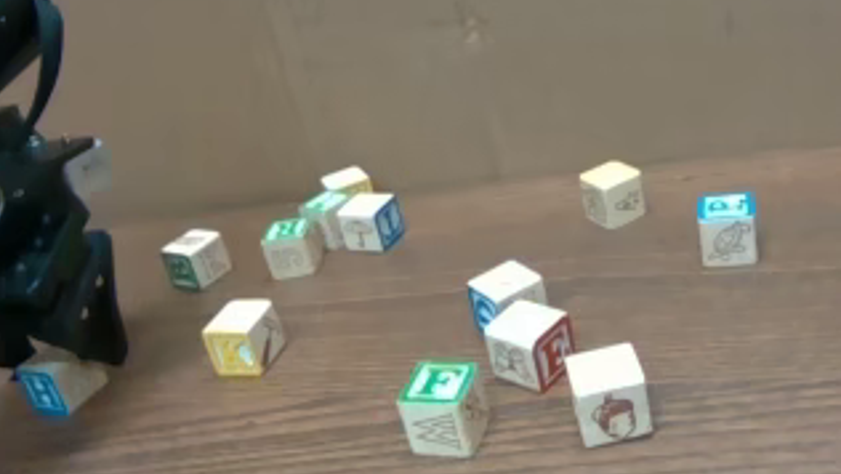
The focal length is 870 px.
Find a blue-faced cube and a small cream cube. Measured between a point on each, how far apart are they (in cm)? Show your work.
Blue-faced cube: pixel (722, 209), depth ~ 47.9 cm
Small cream cube: pixel (610, 185), depth ~ 54.1 cm
Difference across the image ~ 5.5 cm
Depth difference = 54.1 - 47.9 = 6.2 cm
Distance = sqrt(difference across the image**2 + depth difference**2) = sqrt(5.5**2 + 6.2**2) = 8.3 cm
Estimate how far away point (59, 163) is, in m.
0.464
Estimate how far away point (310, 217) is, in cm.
59.4
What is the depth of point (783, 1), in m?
0.560
